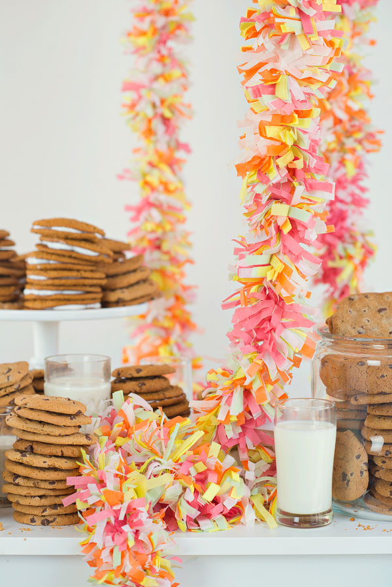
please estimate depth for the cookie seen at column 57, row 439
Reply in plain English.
From where the picture was taken, the cookie seen at column 57, row 439 is about 95.3 cm away.
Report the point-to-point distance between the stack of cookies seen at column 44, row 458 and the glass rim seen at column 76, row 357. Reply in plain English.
The Euclidean distance from the stack of cookies seen at column 44, row 458 to the glass rim seen at column 76, row 357 measures 17.4 cm.
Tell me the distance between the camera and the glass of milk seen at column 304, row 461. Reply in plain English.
The camera sees the glass of milk seen at column 304, row 461 at a depth of 92.9 cm.
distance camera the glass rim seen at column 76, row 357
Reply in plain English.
Along the camera's viewing axis, the glass rim seen at column 76, row 357 is 110.6 cm out.
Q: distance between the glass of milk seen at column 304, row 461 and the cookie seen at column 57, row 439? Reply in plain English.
Straight-line distance, the glass of milk seen at column 304, row 461 to the cookie seen at column 57, row 439: 23.2 cm.
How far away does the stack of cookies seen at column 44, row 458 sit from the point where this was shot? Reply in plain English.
Judging by eye, the stack of cookies seen at column 44, row 458 is 95.5 cm from the camera.
